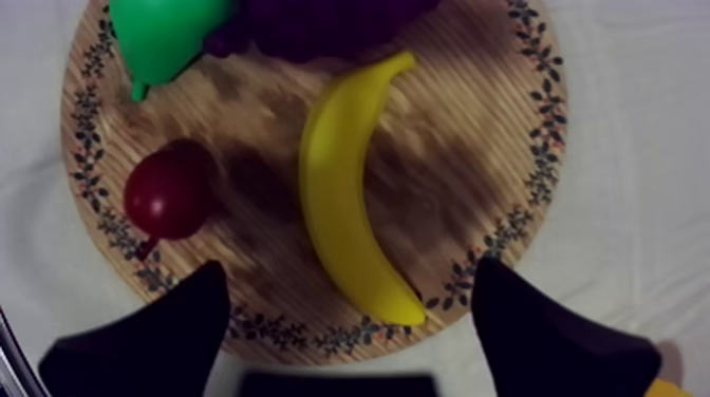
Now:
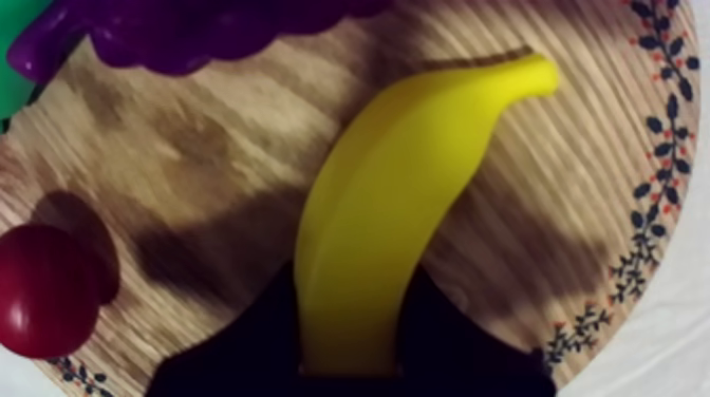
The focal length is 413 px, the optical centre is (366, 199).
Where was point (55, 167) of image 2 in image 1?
[182, 123]
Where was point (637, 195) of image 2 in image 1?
[532, 136]
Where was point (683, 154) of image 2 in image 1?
[559, 112]
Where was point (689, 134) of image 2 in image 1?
[561, 100]
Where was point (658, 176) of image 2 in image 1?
[544, 125]
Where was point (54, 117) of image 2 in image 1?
[187, 91]
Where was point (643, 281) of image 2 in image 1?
[549, 191]
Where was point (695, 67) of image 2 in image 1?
[560, 62]
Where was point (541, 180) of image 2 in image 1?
[473, 128]
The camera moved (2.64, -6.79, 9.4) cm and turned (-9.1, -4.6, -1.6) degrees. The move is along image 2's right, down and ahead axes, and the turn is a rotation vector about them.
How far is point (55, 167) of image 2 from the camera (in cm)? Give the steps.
Match in image 1: (182, 123)
Lens distortion: too large to triangulate
Depth ≈ 11.6 cm
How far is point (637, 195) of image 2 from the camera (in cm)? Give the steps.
Match in image 1: (532, 136)
Lens distortion: too large to triangulate
Depth ≈ 11.6 cm
